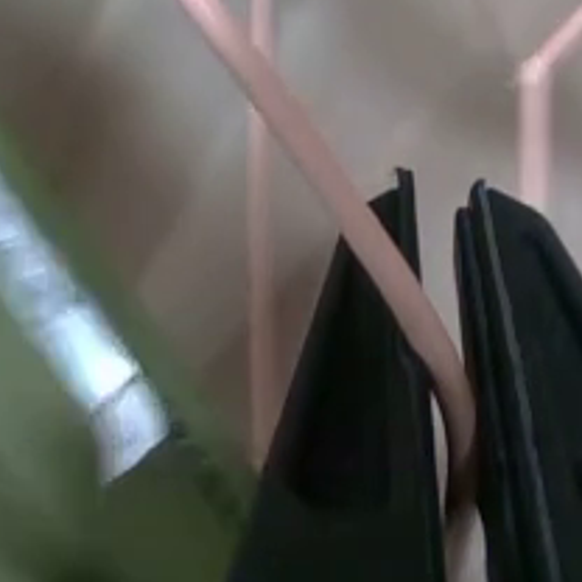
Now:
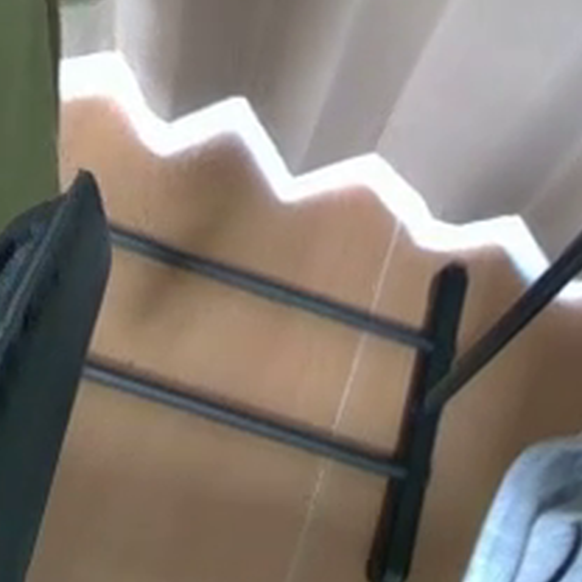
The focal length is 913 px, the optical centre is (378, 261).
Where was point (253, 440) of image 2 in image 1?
out of view
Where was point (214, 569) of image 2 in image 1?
out of view
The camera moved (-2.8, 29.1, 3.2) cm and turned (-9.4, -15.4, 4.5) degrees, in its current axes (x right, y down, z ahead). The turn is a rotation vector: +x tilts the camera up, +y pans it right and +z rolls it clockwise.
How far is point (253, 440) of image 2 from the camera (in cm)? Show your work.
Match in image 1: out of view, so can't triangulate
Estimated depth ≈ 95.2 cm
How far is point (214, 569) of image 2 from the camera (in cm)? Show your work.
Match in image 1: out of view, so can't triangulate
Estimated depth ≈ 88.9 cm
